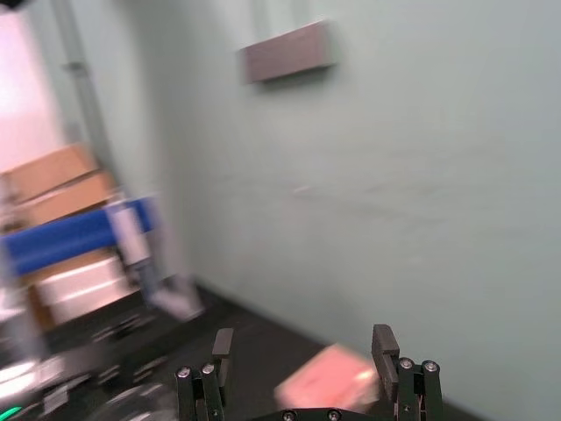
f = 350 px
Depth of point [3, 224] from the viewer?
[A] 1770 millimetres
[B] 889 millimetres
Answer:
A
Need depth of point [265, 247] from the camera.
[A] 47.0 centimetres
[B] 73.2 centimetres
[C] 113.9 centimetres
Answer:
C
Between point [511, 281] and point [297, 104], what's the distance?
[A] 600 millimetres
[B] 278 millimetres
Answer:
A
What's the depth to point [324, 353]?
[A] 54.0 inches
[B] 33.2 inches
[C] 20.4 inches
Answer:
C
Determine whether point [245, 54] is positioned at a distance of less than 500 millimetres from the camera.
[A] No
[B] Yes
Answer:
A
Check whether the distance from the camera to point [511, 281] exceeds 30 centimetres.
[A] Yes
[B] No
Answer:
A
